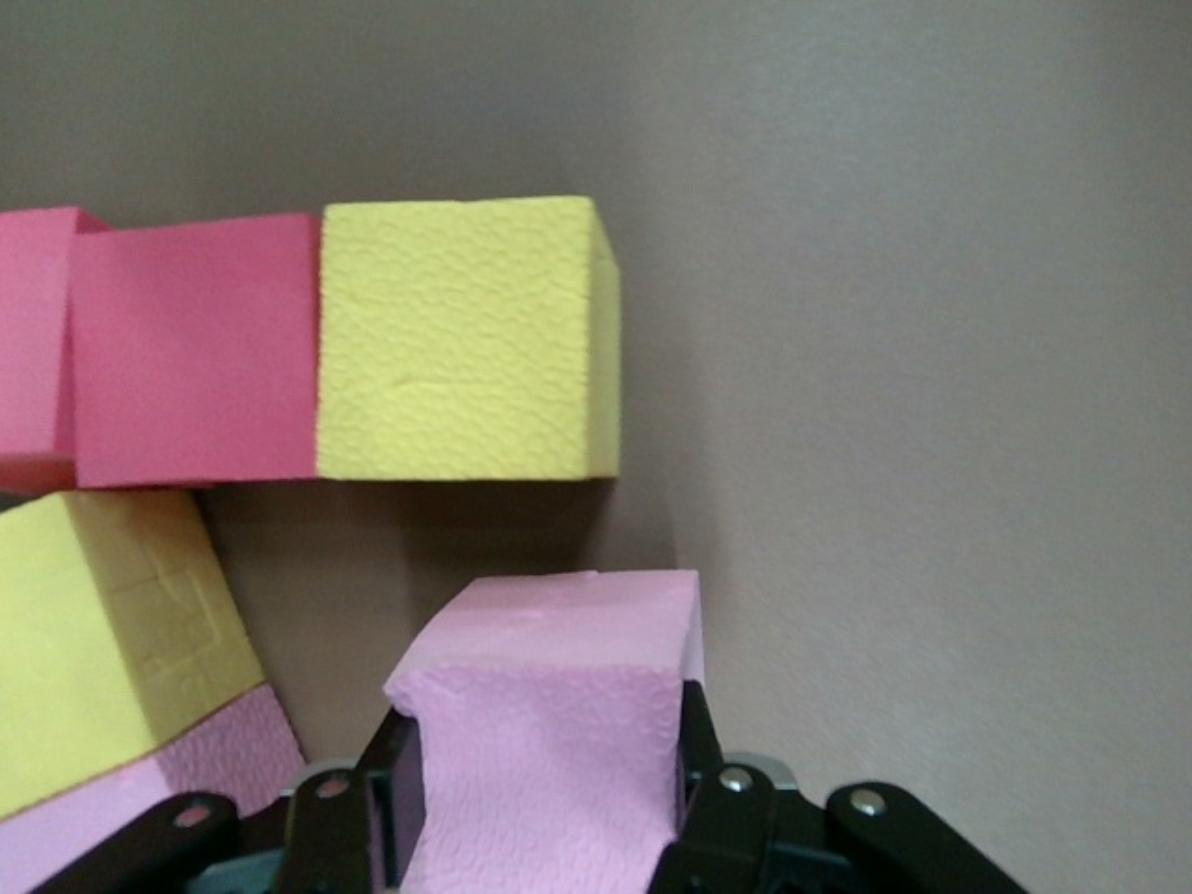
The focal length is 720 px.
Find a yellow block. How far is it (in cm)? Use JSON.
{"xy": [470, 362], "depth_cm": 15.2}
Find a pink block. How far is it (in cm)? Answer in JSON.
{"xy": [196, 315], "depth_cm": 16.2}
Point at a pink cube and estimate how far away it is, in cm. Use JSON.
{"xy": [34, 237], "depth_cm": 16.8}
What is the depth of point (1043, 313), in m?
0.20
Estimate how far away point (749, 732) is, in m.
0.20
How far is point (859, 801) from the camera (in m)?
0.11
